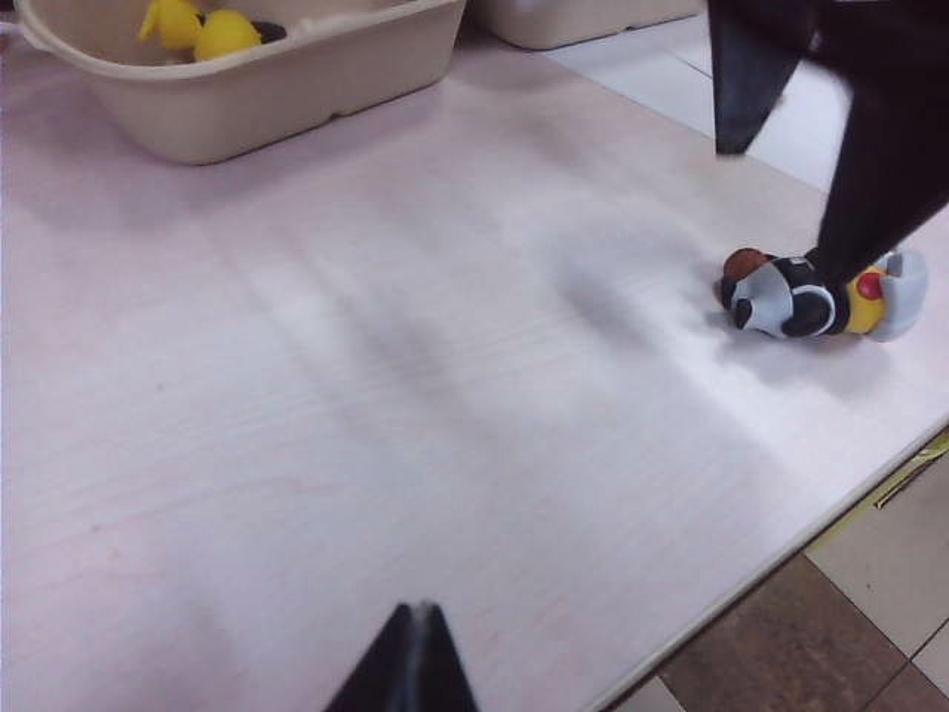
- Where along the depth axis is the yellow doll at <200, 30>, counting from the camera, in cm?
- 28.6 centimetres
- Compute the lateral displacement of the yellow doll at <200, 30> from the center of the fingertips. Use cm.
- left: 11.4 centimetres
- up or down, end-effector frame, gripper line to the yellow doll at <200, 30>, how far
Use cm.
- up: 6.2 centimetres
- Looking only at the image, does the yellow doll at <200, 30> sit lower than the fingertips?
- no
